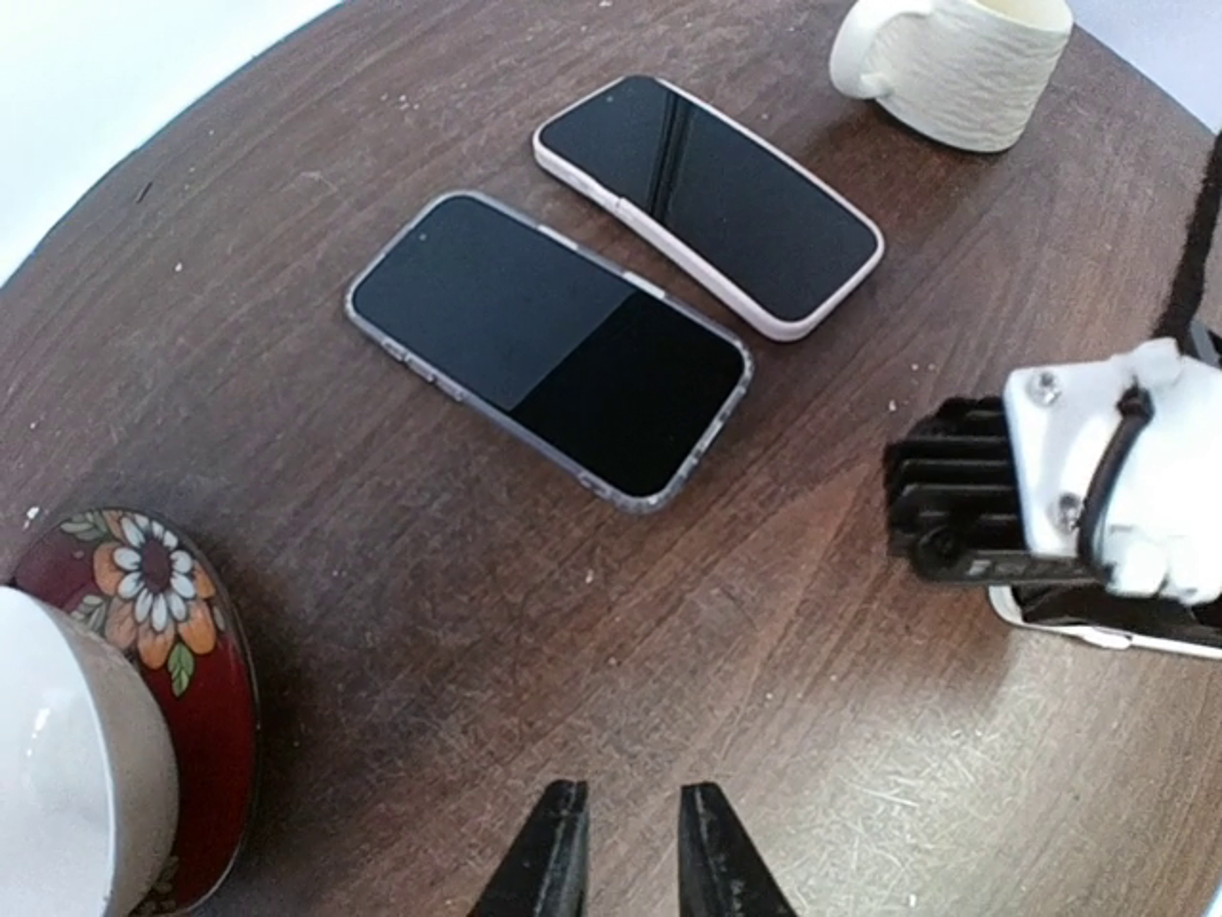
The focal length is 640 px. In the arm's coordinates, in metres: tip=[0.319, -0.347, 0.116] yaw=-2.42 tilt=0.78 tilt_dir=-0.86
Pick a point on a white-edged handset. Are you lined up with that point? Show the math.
White-edged handset: at (770, 239)
Spot straight below the gripper: (631, 761)
Error right in the image ≈ 0.054 m
Error up in the image ≈ 0.191 m
Image right, in the arm's axes = (cos(yaw), sin(yaw)) = (cos(-2.42), sin(-2.42)) = (-0.751, -0.661)
Image up, in the arm's axes = (-sin(yaw), cos(yaw)) = (0.661, -0.751)
Move = error right × image right + error up × image up = 0.054 × (-0.751, -0.661) + 0.191 × (0.661, -0.751) = (0.086, -0.179) m
Goal = tip + move = (0.319, -0.347) + (0.086, -0.179) = (0.405, -0.526) m
Distance to move = √(0.086² + (-0.179)²) = 0.199 m
Lined up (within 0.02 m)? 0.199 ≥ 0.02, so no
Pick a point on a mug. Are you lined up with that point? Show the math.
Mug: at (961, 67)
Spot straight below the gripper: (631, 761)
Error right in the image ≈ 0.154 m
Error up in the image ≈ 0.281 m
Image right, in the arm's axes = (cos(yaw), sin(yaw)) = (cos(-2.42), sin(-2.42)) = (-0.751, -0.661)
Image up, in the arm's axes = (-sin(yaw), cos(yaw)) = (0.661, -0.751)
Move = error right × image right + error up × image up = 0.154 × (-0.751, -0.661) + 0.281 × (0.661, -0.751) = (0.070, -0.313) m
Goal = tip + move = (0.319, -0.347) + (0.070, -0.313) = (0.389, -0.660) m
Distance to move = √(0.070² + (-0.313)²) = 0.321 m
Lined up (within 0.02 m)? 0.321 ≥ 0.02, so no
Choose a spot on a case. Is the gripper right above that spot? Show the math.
Case: at (638, 505)
Spot straight below the gripper: (631, 761)
Error right in the image ≈ 0.002 m
Error up in the image ≈ 0.082 m
Image right, in the arm's axes = (cos(yaw), sin(yaw)) = (cos(-2.42), sin(-2.42)) = (-0.751, -0.661)
Image up, in the arm's axes = (-sin(yaw), cos(yaw)) = (0.661, -0.751)
Move = error right × image right + error up × image up = 0.002 × (-0.751, -0.661) + 0.082 × (0.661, -0.751) = (0.053, -0.063) m
Goal = tip + move = (0.319, -0.347) + (0.053, -0.063) = (0.372, -0.410) m
Distance to move = √(0.053² + (-0.063)²) = 0.082 m
Lined up (within 0.02 m)? 0.082 ≥ 0.02, so no
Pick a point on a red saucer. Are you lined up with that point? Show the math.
Red saucer: at (117, 568)
Spot straight below the gripper: (631, 761)
Error right in the image ≈ -0.202 m
Error up in the image ≈ 0.052 m
Image right, in the arm's axes = (cos(yaw), sin(yaw)) = (cos(-2.42), sin(-2.42)) = (-0.751, -0.661)
Image up, in the arm's axes = (-sin(yaw), cos(yaw)) = (0.661, -0.751)
Move = error right × image right + error up × image up = -0.202 × (-0.751, -0.661) + 0.052 × (0.661, -0.751) = (0.186, 0.094) m
Goal = tip + move = (0.319, -0.347) + (0.186, 0.094) = (0.505, -0.253) m
Distance to move = √(0.186² + 0.094²) = 0.208 m
Lined up (within 0.02 m)? 0.208 ≥ 0.02, so no
